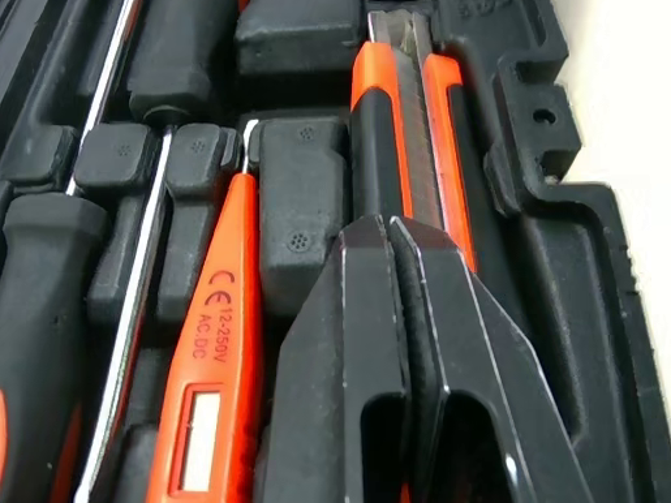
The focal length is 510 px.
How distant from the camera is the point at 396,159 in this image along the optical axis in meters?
0.114

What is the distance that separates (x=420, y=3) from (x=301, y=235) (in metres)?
0.096

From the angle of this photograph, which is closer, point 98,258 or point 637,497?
point 637,497

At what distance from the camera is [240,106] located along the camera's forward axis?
0.151m

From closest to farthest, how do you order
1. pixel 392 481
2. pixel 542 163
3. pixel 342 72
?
pixel 392 481
pixel 542 163
pixel 342 72

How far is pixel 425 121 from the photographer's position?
0.407ft

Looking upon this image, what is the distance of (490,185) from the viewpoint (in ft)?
0.381

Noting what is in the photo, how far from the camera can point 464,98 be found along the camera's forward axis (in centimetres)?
12.9

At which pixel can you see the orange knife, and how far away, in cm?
[399, 134], 11.8 cm

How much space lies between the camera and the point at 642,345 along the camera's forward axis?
87mm

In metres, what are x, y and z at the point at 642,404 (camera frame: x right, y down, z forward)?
(0.051, 0.025, 0.082)

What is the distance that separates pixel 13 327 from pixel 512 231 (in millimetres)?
105

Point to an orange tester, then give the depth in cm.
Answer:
(210, 370), 9.5 cm

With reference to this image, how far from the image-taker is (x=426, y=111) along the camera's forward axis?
0.126 m

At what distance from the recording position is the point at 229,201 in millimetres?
119

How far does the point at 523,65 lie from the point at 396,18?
0.144ft

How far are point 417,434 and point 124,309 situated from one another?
7.5 centimetres

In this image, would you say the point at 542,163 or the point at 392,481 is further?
the point at 542,163

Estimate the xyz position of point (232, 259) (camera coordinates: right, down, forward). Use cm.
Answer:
(-2.2, 0.2, 10.9)
